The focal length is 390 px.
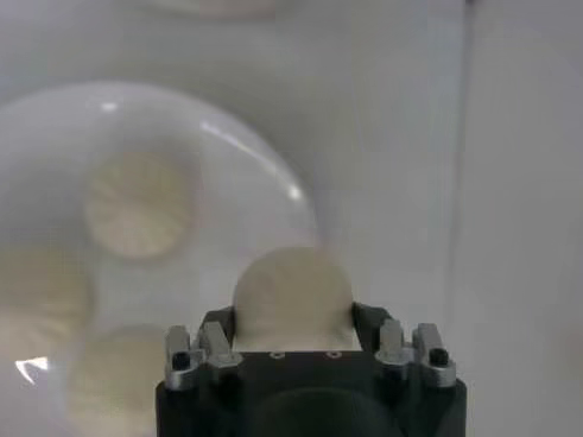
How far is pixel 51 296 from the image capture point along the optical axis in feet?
0.913

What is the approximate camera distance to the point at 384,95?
1.293ft

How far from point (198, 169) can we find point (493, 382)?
0.331 meters

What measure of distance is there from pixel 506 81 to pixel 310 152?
0.214m

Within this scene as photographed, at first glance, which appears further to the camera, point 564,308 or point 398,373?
point 564,308

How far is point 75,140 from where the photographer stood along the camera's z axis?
279 millimetres

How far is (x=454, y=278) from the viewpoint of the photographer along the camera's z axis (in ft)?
1.375

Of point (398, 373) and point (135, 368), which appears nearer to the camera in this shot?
point (398, 373)

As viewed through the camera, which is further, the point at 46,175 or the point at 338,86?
the point at 338,86

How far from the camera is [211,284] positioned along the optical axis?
0.323 metres

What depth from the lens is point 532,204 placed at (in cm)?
35.7

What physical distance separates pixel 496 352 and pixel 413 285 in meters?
0.095

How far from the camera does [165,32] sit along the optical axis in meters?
0.319

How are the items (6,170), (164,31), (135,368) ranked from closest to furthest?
(6,170) → (135,368) → (164,31)

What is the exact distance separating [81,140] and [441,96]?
1.145ft

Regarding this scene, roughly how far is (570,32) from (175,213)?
37.3cm

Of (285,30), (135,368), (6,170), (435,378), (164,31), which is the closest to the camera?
(435,378)

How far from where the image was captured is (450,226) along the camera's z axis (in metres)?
0.422

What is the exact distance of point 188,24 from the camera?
0.326 meters

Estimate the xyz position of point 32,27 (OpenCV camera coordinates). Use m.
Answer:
(-0.192, -0.141, 0.284)

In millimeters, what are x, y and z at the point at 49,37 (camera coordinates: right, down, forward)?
(-182, -136, 288)

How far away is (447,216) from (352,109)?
153 millimetres

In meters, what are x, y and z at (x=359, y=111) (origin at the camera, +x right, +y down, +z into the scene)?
(0.065, -0.104, 0.383)
